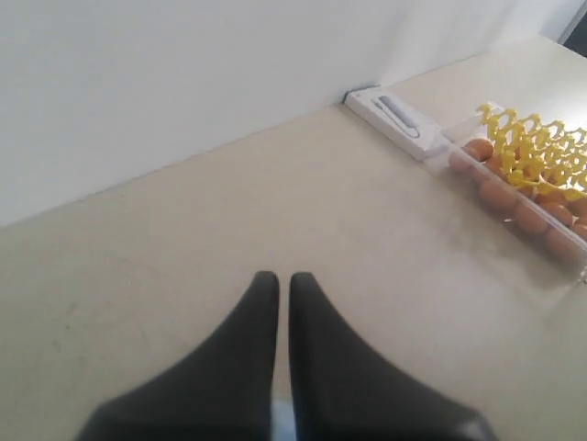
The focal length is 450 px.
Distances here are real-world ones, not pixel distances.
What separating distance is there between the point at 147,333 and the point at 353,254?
0.860ft

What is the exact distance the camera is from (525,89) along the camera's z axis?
1.186 meters

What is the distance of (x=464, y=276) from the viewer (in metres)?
0.591

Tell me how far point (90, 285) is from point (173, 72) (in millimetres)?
227

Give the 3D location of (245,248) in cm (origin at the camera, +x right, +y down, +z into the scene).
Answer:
(-5.2, 5.5, 51.5)

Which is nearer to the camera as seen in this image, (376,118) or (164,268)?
(164,268)

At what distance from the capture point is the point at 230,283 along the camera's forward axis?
1.561ft

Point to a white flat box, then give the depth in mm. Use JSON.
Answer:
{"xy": [395, 118], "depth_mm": 815}

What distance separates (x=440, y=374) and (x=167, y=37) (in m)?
0.433

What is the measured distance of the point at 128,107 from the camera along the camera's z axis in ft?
1.511

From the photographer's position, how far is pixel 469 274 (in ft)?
1.957

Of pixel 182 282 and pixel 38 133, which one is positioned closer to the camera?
pixel 38 133

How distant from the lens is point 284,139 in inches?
27.40

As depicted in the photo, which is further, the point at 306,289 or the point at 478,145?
the point at 478,145

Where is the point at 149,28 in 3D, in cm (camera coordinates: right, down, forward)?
(-12.8, -15.5, 41.0)

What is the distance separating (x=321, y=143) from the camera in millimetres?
720

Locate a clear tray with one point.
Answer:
(561, 230)

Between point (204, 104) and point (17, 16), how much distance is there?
0.794ft

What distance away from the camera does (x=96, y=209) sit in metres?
0.494
